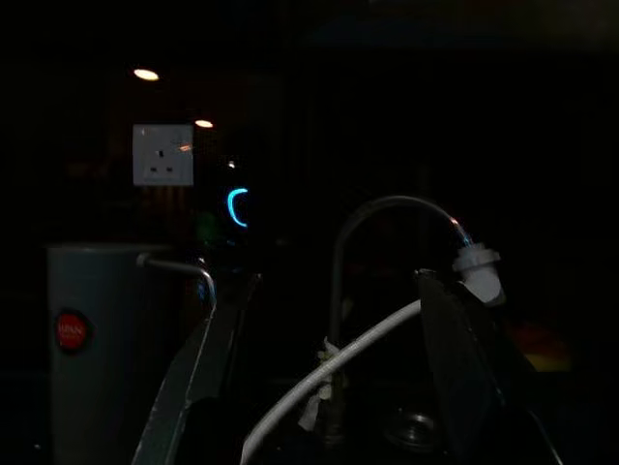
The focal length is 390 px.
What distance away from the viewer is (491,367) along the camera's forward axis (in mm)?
69

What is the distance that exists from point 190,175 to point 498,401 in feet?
1.671

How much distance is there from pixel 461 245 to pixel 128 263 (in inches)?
13.20

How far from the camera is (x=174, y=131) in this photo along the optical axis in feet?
1.716

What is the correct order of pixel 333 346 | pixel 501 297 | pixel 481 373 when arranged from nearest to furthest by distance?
pixel 481 373 < pixel 501 297 < pixel 333 346

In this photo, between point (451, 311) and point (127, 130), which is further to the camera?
point (127, 130)

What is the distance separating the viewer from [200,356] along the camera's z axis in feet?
0.233

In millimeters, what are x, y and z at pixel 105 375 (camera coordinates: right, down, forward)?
(-208, 154, 386)

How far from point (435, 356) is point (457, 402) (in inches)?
0.58

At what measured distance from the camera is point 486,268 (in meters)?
0.357

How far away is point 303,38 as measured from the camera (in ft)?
1.626

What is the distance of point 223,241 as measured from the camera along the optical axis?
48.1 cm

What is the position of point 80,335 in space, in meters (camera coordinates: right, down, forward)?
(-0.229, 0.112, 0.380)

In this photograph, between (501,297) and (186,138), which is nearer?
(501,297)

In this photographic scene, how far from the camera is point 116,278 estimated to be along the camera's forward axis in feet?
1.266

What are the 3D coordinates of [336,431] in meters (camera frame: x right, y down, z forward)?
(0.028, 0.252, 0.466)

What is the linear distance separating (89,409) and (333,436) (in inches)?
10.66

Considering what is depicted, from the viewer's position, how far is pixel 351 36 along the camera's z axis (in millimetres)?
491

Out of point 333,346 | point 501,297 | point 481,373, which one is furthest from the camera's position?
point 333,346

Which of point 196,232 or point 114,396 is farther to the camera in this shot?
point 196,232

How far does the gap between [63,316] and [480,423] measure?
0.424 meters

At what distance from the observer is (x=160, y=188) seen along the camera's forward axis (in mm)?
526
